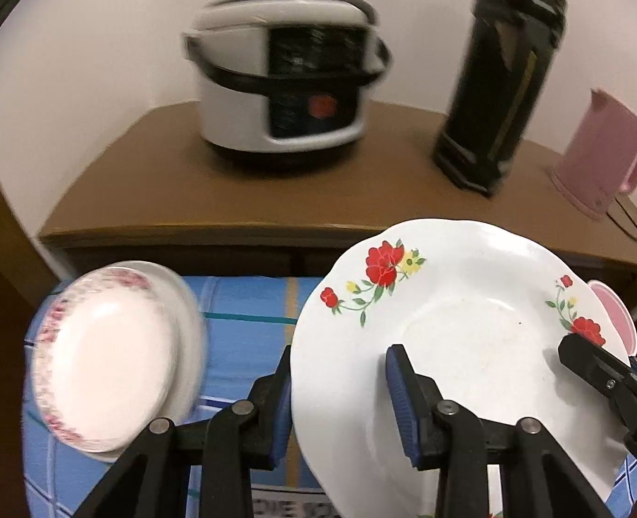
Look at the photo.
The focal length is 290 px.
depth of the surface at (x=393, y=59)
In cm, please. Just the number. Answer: 46.0
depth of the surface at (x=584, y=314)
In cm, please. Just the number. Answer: 10.9
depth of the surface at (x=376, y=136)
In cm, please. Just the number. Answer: 40.6
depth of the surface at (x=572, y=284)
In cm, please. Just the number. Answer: 11.9
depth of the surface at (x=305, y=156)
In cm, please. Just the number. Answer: 29.9
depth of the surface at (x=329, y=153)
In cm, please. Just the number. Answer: 30.8
